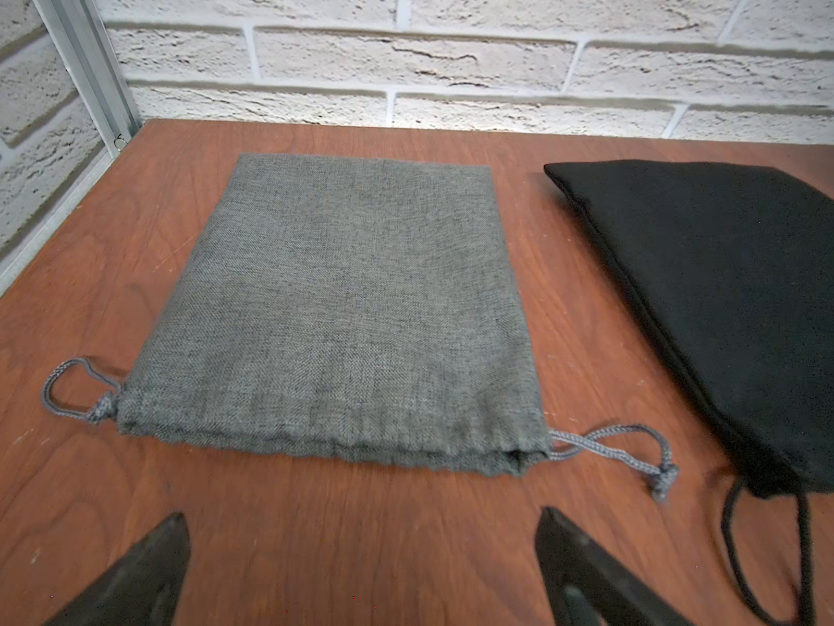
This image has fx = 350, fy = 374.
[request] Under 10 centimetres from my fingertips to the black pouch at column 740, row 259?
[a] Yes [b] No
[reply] [b]
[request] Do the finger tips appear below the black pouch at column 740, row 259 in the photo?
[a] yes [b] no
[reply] [a]
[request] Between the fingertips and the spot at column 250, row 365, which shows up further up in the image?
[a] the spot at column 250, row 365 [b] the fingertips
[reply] [a]
